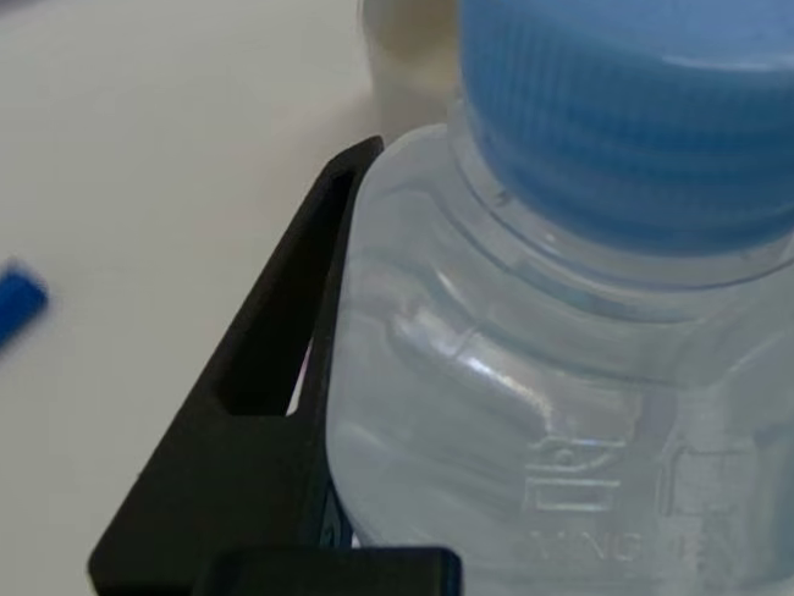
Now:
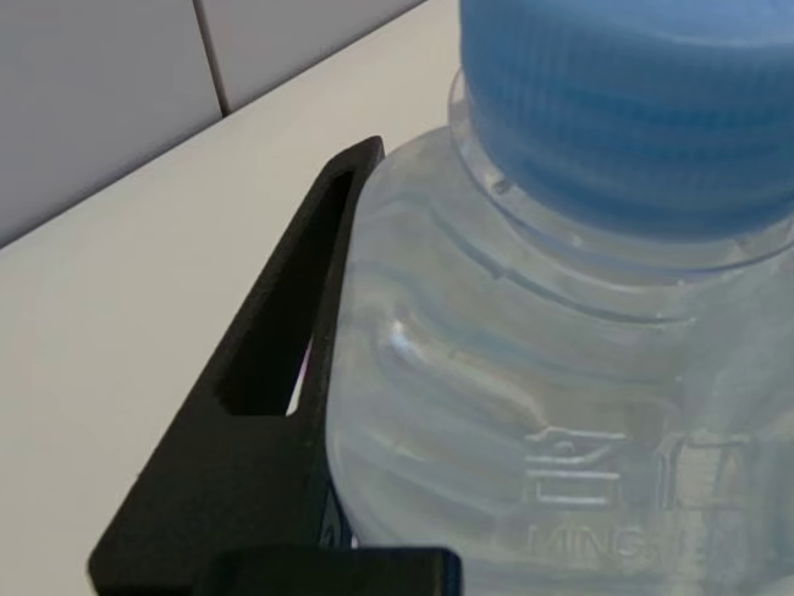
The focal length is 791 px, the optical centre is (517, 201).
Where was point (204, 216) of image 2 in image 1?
out of view
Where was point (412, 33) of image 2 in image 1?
out of view
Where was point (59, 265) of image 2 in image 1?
out of view
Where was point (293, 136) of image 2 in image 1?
out of view
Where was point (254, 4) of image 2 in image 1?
out of view
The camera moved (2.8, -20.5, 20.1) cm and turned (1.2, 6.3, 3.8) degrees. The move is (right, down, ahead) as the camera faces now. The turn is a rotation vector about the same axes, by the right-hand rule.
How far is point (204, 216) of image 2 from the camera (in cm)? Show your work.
Match in image 1: out of view, so can't triangulate
Depth by eye ~ 29.5 cm
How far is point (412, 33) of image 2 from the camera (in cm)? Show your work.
Match in image 1: out of view, so can't triangulate
Depth by eye ~ 37.9 cm
